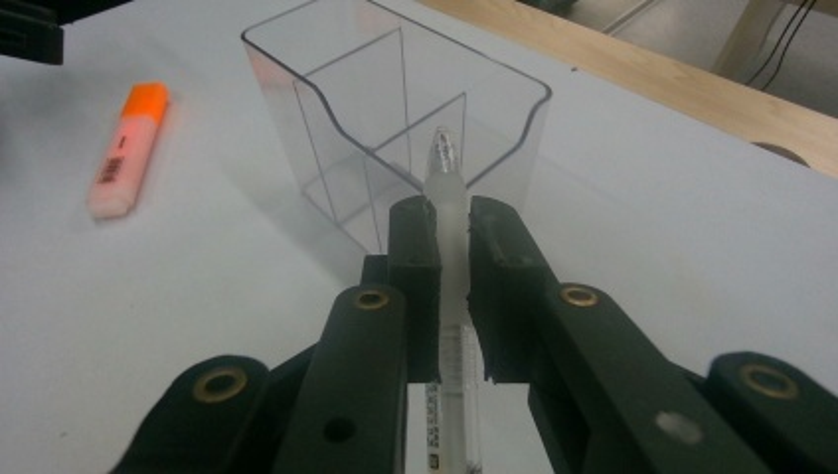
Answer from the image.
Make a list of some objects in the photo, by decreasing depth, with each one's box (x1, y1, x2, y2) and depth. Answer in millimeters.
1. orange highlighter: [87, 83, 168, 219]; 257 mm
2. clear plastic pen holder: [243, 0, 551, 253]; 225 mm

